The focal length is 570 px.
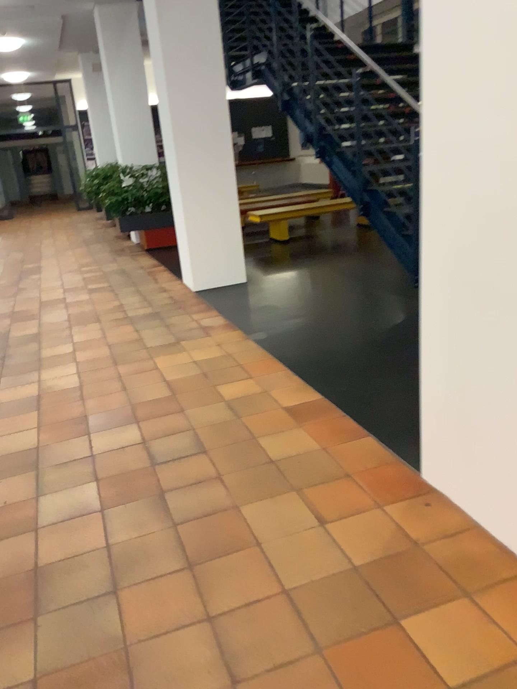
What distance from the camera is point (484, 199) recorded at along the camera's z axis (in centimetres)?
167

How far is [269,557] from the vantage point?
1959 mm

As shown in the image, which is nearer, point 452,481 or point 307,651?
point 307,651

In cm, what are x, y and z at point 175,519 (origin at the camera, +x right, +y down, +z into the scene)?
(-32, 71, 222)

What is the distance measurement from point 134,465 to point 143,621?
3.16ft

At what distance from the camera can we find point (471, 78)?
163 cm

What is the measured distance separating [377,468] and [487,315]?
0.94 m

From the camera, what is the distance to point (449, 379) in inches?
79.1

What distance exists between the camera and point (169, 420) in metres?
3.08

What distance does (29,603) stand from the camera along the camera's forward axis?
188cm

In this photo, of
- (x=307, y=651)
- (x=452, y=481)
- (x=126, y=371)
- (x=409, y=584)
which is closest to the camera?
(x=307, y=651)

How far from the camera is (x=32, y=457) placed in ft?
9.26

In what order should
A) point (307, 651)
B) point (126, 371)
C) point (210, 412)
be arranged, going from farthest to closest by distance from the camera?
point (126, 371)
point (210, 412)
point (307, 651)

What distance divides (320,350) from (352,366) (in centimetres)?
39

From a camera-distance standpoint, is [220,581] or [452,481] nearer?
[220,581]

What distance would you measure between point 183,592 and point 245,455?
2.84 ft

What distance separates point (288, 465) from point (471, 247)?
1.25 meters

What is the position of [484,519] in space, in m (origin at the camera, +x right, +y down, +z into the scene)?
(0.79, 0.63, 1.97)

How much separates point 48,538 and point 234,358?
193 centimetres

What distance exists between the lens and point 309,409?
3.04 metres

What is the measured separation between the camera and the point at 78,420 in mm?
3184

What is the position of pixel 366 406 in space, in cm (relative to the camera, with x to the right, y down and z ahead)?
(57, 37, 300)

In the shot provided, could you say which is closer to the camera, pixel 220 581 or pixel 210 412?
pixel 220 581
